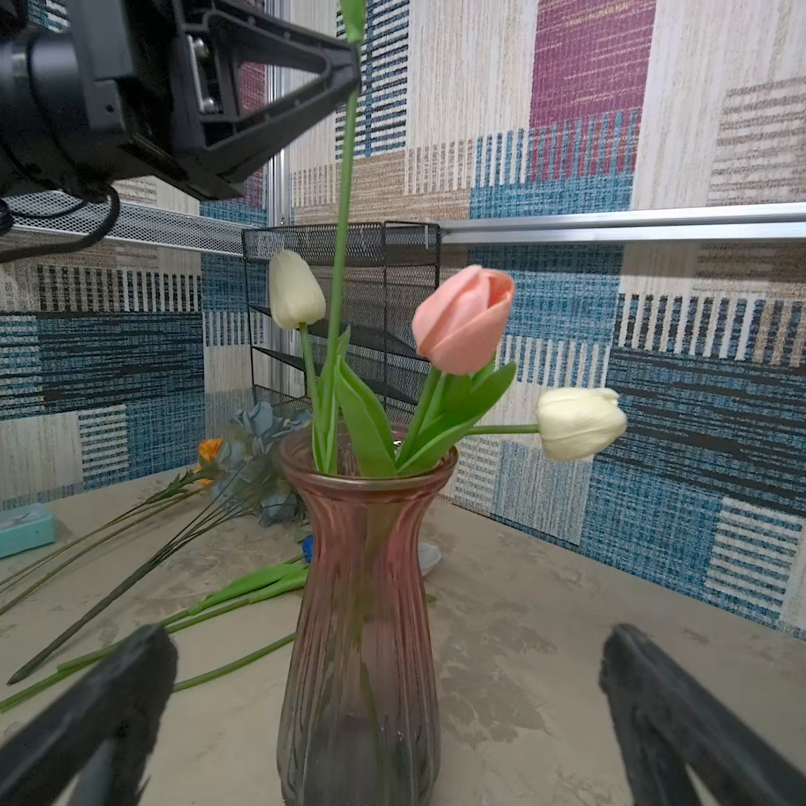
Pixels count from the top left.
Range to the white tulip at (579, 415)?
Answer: 221 mm
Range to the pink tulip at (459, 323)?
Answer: 167 mm
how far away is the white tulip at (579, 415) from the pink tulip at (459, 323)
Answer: 93 mm
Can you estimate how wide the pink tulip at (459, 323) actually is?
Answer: 33 mm
